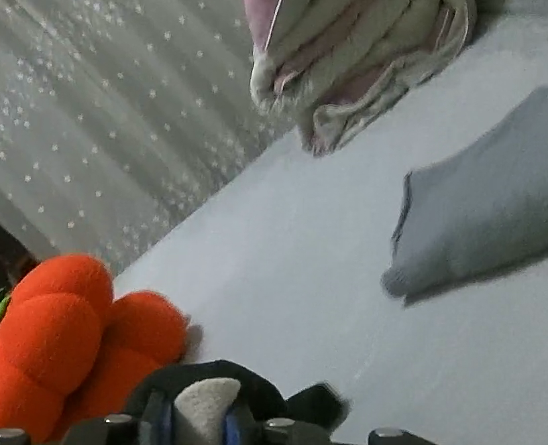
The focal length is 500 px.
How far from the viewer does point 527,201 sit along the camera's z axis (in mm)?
328

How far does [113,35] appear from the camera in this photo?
82.45 inches

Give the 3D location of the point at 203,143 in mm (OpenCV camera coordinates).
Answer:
(-316, -367, 2271)

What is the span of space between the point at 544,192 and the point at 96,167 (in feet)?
7.350

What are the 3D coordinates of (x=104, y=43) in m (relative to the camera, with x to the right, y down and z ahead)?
(-0.743, -0.839, 2.102)

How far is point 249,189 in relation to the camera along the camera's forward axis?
1195 millimetres

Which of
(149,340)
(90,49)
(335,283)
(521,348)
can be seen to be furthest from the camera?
(90,49)

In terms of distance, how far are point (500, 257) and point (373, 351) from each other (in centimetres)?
12.8

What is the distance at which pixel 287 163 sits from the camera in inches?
45.53

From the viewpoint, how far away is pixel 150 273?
1247 mm

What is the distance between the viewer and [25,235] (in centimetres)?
237.5

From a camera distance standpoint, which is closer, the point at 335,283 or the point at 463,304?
the point at 463,304

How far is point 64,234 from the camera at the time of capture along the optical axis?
2384mm

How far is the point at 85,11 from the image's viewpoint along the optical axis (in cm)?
204.5

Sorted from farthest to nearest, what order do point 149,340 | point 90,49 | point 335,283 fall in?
point 90,49 > point 149,340 > point 335,283

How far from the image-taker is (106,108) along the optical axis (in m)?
2.200

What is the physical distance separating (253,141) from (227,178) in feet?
0.695

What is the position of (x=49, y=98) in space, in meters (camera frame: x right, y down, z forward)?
(-1.041, -0.618, 2.172)

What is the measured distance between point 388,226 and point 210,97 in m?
1.793

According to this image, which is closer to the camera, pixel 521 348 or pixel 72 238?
pixel 521 348

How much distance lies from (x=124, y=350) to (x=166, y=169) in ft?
5.826

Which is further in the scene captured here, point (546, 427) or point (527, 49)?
point (527, 49)

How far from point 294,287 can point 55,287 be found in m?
0.292
